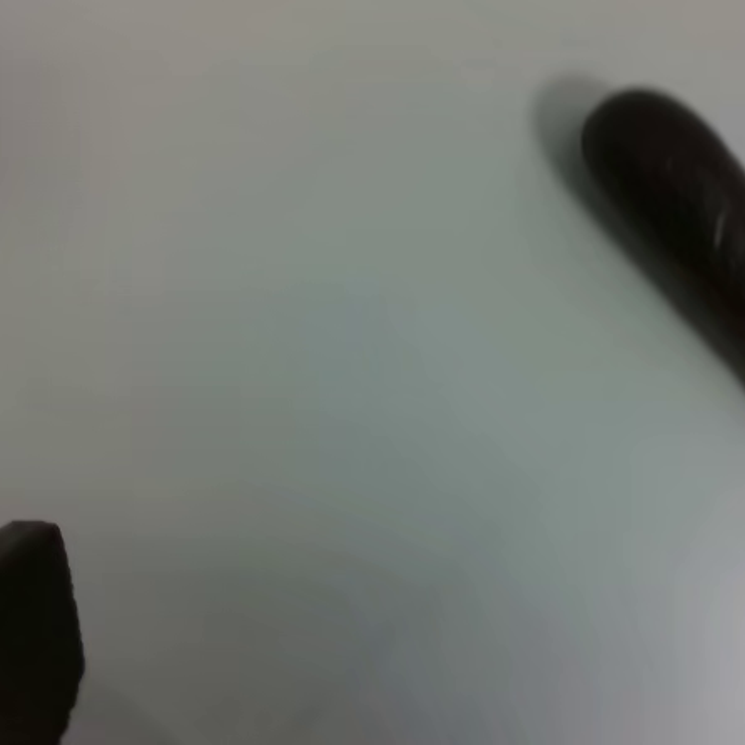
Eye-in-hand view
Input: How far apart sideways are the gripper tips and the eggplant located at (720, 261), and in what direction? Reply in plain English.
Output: The side offset from the fingertips to the eggplant located at (720, 261) works out to 8.9 cm to the right.
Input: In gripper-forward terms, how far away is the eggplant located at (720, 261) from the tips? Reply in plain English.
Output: Moving straight along its axis, the tool tip reaches the level of the eggplant located at (720, 261) after 23.1 cm.
